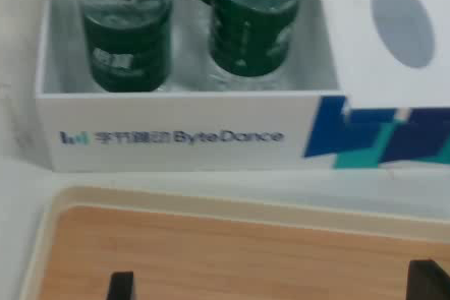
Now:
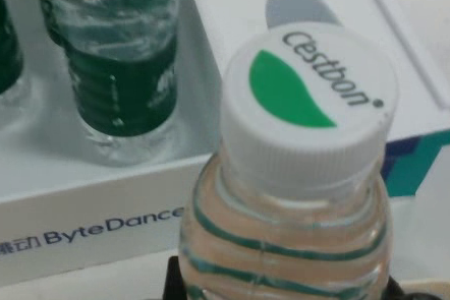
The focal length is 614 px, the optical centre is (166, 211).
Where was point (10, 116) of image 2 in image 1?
hidden
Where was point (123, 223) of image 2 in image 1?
[234, 136]
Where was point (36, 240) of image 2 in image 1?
[167, 136]
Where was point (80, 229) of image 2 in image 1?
[201, 134]
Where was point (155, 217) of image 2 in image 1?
[258, 137]
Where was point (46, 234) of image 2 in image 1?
[175, 132]
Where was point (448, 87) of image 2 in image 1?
out of view
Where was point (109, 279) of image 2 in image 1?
[211, 181]
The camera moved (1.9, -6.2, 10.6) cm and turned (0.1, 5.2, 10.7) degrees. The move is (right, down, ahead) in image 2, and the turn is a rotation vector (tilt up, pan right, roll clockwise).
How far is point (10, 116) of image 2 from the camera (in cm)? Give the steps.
Same point in image 1: hidden, so can't triangulate
Estimated depth ≈ 40.1 cm
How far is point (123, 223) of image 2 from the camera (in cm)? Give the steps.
Same point in image 1: (234, 136)
Lens distortion: small
Corrected for the turn = (234, 136) rotated by (-0.1, -5.2, -10.7) degrees = (163, 131)
Disparity in y = 131 - 223 = -92 px
Pixels from centre = 131 - 211 = -80 px
Depth = (focal length · move down - pixels from centre · move ahead) / disparity = (614 · (-6.2) - (-80) · 10.6) / (-92) = (-3806.8 - (-848)) / (-92) = -2958.8 / (-92) = 32.2 cm
